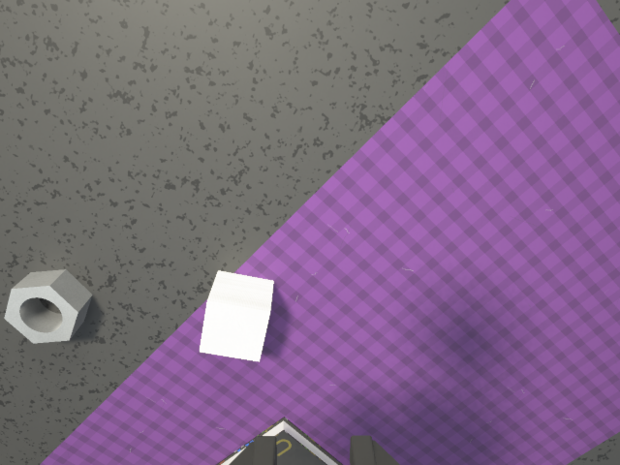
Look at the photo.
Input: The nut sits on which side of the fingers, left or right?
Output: Left.
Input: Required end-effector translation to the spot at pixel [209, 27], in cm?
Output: Left: 4 centimeters, up: 10 centimeters and forward: 12 centimeters.
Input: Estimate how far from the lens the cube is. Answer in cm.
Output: 21 centimeters.
